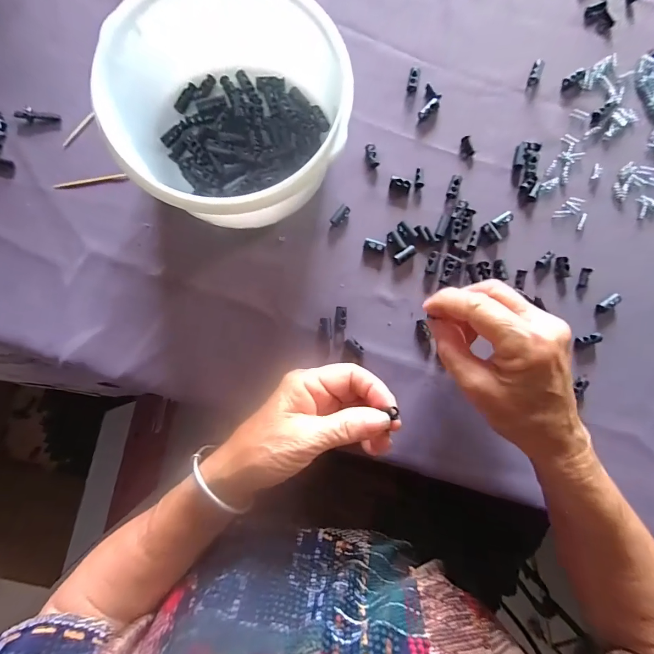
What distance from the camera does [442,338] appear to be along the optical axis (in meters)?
0.24

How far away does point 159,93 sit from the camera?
0.902 ft

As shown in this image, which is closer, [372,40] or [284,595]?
[284,595]

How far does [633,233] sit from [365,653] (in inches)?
14.73

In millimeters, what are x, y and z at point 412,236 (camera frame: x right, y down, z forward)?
(71, -75, 294)

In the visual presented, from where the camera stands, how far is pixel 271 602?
0.762ft

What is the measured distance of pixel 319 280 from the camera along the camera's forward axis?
0.974 ft

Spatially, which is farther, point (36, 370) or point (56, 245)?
point (36, 370)

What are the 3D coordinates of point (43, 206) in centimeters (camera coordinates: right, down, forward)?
(-23.2, -9.8, 28.9)

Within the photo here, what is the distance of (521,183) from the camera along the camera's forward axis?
302 mm

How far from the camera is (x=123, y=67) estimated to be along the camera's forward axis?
24.2 cm

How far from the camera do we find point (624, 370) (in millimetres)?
295

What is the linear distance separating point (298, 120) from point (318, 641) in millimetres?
358

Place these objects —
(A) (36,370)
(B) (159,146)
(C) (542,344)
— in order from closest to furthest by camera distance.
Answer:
1. (C) (542,344)
2. (B) (159,146)
3. (A) (36,370)

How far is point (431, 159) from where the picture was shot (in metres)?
0.30

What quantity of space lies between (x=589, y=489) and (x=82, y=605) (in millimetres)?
346

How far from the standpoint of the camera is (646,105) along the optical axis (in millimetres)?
305

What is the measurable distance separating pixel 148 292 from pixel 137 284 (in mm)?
10

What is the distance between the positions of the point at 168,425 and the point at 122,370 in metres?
0.47

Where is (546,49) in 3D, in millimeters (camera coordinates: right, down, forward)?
(190, -240, 306)

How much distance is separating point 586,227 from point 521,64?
5.99 inches

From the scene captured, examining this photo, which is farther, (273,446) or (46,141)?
(46,141)

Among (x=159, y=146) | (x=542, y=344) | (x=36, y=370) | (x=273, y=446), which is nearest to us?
(x=542, y=344)
